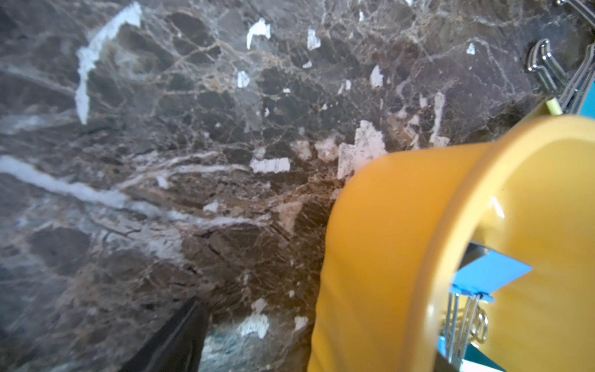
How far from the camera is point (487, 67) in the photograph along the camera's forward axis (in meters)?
0.142

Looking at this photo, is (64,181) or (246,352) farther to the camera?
(246,352)

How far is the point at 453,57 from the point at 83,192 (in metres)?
0.185

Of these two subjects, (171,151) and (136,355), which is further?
(171,151)

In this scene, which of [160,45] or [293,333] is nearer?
[160,45]

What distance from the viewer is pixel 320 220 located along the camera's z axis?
0.364 ft

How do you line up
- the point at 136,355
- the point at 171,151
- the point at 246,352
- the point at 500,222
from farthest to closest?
the point at 500,222, the point at 246,352, the point at 171,151, the point at 136,355

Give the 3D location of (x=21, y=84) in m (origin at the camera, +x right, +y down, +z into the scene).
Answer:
(-0.085, -0.029, 0.066)

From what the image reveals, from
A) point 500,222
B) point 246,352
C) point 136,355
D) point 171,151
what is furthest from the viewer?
point 500,222

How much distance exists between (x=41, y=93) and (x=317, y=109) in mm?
96

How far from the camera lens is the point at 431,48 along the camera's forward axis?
0.123 metres

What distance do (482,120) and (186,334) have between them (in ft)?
0.620

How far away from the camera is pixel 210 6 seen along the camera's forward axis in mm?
82

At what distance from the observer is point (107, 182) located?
77 millimetres

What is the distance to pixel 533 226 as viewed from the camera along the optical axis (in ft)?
0.453

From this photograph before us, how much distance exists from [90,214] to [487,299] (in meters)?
0.208

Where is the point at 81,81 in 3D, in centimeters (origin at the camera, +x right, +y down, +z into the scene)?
(-7.1, -3.2, 7.1)

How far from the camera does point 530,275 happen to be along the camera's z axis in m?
0.145

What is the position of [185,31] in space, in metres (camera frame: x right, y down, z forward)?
(-0.041, -0.053, 0.080)

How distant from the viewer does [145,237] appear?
84 mm

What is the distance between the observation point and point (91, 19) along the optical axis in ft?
0.228

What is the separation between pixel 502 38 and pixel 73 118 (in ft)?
0.733
